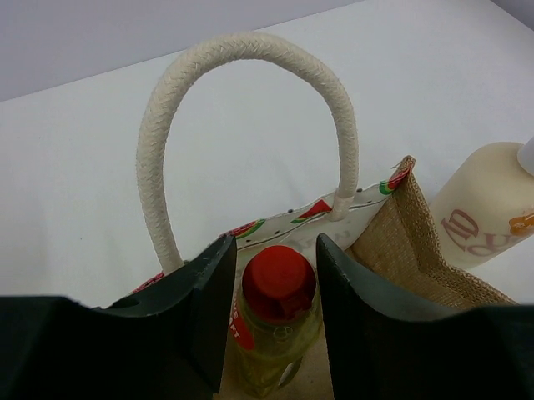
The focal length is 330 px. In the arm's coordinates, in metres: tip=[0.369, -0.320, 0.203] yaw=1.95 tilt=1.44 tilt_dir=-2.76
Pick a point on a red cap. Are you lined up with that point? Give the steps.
Red cap: pixel (279, 277)
Going straight down, the gripper lands at: (272, 326)
Error right in the image ~ 0.002 m
Error up in the image ~ -0.024 m (measured parallel to the ground, though from here the point appears above the landing spot)
Image right, in the arm's axes = (cos(yaw), sin(yaw)) = (cos(1.95), sin(1.95)) = (-0.370, 0.929)
Image up, in the arm's axes = (-sin(yaw), cos(yaw)) = (-0.929, -0.370)
Move = error right * image right + error up * image up = 0.002 * (-0.370, 0.929) + (-0.024) * (-0.929, -0.370) = (0.022, 0.011) m
New position = tip + move = (0.369, -0.320) + (0.022, 0.011) = (0.391, -0.309) m
Distance to move = sqrt(0.022**2 + 0.011**2) = 0.025 m
Lined up (within 0.02 m)? 0.025 >= 0.02, so no
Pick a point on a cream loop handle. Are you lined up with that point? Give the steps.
Cream loop handle: pixel (221, 50)
Going straight down, the gripper lands at: (272, 326)
Error right in the image ~ -0.018 m
Error up in the image ~ 0.037 m
Image right, in the arm's axes = (cos(yaw), sin(yaw)) = (cos(1.95), sin(1.95)) = (-0.370, 0.929)
Image up, in the arm's axes = (-sin(yaw), cos(yaw)) = (-0.929, -0.370)
Move = error right * image right + error up * image up = -0.018 * (-0.370, 0.929) + 0.037 * (-0.929, -0.370) = (-0.028, -0.030) m
New position = tip + move = (0.369, -0.320) + (-0.028, -0.030) = (0.341, -0.350) m
Distance to move = sqrt((-0.028)**2 + (-0.030)**2) = 0.041 m
Lined up (within 0.02 m)? 0.041 >= 0.02, so no
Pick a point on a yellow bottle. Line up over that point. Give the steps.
Yellow bottle: pixel (277, 318)
Going straight down, the gripper lands at: (272, 326)
Error right in the image ~ 0.002 m
Error up in the image ~ -0.035 m (measured parallel to the ground, though from here the point appears above the landing spot)
Image right, in the arm's axes = (cos(yaw), sin(yaw)) = (cos(1.95), sin(1.95)) = (-0.370, 0.929)
Image up, in the arm's axes = (-sin(yaw), cos(yaw)) = (-0.929, -0.370)
Move = error right * image right + error up * image up = 0.002 * (-0.370, 0.929) + (-0.035) * (-0.929, -0.370) = (0.032, 0.015) m
New position = tip + move = (0.369, -0.320) + (0.032, 0.015) = (0.401, -0.305) m
Distance to move = sqrt(0.032**2 + 0.015**2) = 0.035 m
Lined up before moving (within 0.02 m)? 0.035 >= 0.02, so no
